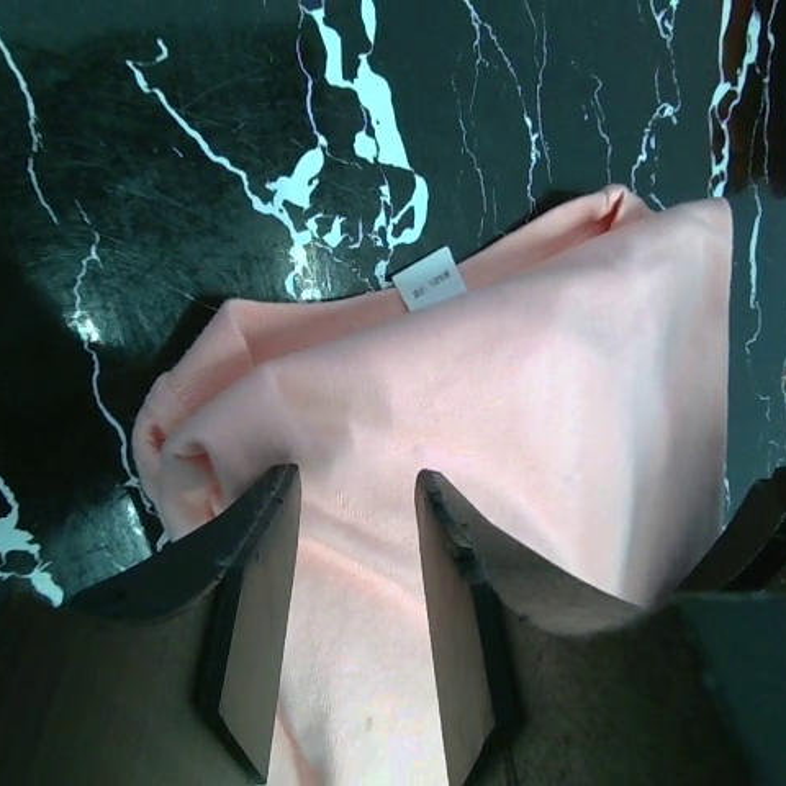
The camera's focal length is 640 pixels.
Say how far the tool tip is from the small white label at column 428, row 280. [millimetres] I estimate 74 millimetres.
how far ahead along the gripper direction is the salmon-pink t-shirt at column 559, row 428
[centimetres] Close to 4.4 centimetres.
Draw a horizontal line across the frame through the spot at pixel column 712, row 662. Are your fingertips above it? Yes.
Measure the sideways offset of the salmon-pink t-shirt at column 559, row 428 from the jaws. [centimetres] Just about 6.4 centimetres to the right.
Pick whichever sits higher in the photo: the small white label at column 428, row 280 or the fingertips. In the photo, the small white label at column 428, row 280 appears higher than the fingertips.
